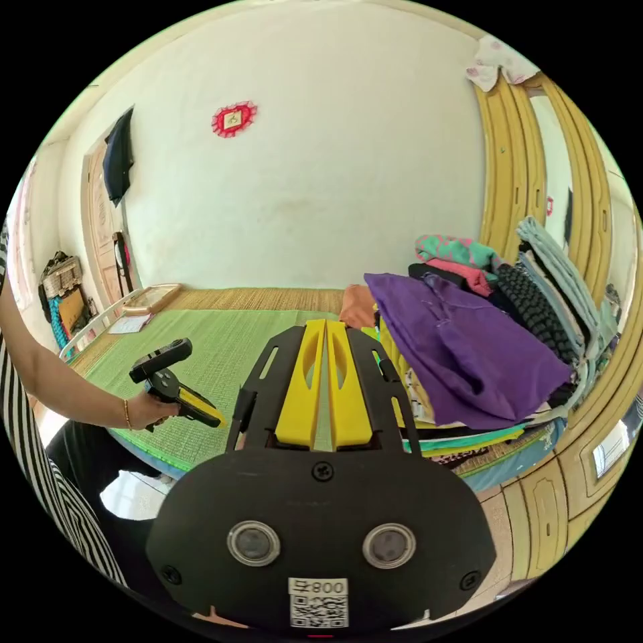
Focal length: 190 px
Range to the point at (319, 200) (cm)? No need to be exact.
Approximately 91 cm
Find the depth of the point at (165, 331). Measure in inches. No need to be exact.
Approximately 31 in
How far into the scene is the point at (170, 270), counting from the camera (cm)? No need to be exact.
Approximately 114 cm
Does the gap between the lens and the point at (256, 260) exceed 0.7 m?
Yes
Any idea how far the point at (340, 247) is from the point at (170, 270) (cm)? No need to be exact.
Approximately 130 cm
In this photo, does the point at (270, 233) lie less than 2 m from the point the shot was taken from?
Yes
